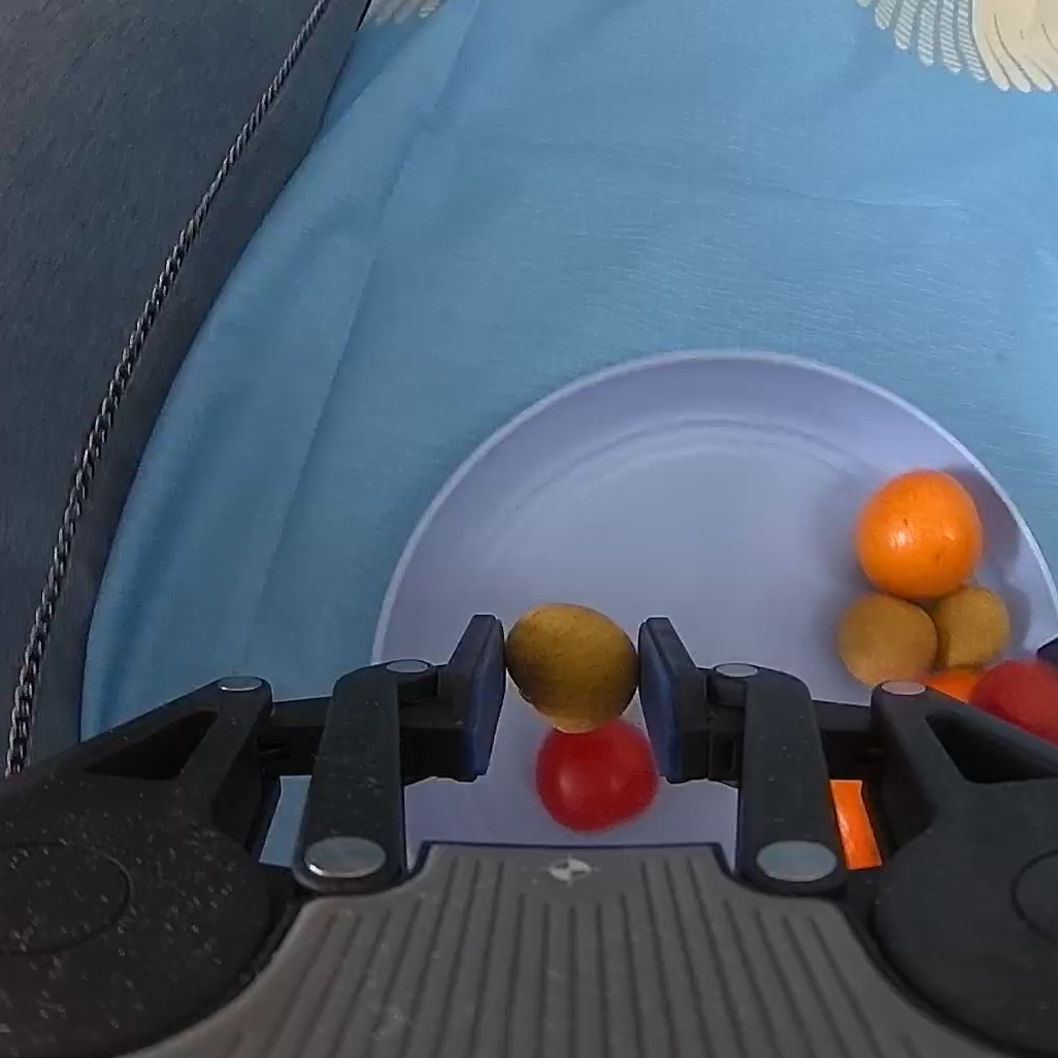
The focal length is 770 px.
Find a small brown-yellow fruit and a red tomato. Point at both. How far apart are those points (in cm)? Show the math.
Small brown-yellow fruit: at (571, 660), depth ≈ 12.7 cm
Red tomato: at (1023, 693), depth ≈ 14.3 cm
Gap across the image ≈ 10.1 cm
Depth gap = 14.3 - 12.7 = 1.6 cm
Total distance = √(gap across the image² + depth gap²) = √(10.1² + 1.6²) = 10.2 cm
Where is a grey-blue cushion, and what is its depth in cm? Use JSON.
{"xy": [4, 116], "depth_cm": 15.1}
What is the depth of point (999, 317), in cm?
26.3
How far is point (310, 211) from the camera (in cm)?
26.4
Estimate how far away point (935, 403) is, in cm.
24.8
